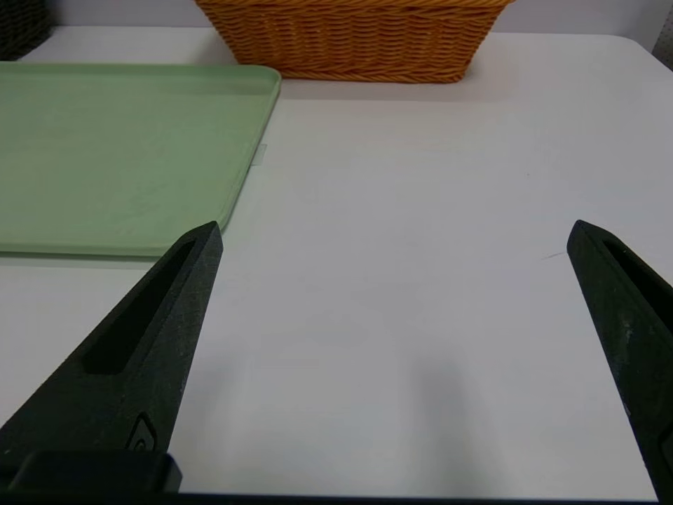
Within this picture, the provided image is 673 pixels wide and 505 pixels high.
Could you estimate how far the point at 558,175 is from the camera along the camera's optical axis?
324 millimetres

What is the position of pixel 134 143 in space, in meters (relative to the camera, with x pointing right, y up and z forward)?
(-0.160, 0.087, 0.367)

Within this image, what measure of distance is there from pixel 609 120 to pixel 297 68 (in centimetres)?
29.0

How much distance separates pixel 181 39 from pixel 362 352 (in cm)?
49.8

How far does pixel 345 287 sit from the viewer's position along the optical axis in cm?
24.9

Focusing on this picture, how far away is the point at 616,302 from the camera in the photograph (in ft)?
0.299

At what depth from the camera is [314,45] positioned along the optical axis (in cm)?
42.2

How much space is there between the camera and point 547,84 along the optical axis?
440 mm

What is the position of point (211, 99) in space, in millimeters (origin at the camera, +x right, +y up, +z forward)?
(-115, 140, 423)

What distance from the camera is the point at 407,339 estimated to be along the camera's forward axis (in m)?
0.222

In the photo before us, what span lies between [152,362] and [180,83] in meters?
0.432

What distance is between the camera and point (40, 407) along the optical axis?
65 millimetres

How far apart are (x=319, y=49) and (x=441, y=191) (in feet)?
0.671

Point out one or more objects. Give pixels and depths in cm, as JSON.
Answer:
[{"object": "tray", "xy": [70, 155], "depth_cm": 35.6}, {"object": "orange basket", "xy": [357, 43], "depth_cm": 41.3}]

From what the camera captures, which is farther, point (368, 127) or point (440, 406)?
point (368, 127)

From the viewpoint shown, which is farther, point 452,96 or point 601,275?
point 452,96

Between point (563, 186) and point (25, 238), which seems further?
point (563, 186)

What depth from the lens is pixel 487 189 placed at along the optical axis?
12.31 inches
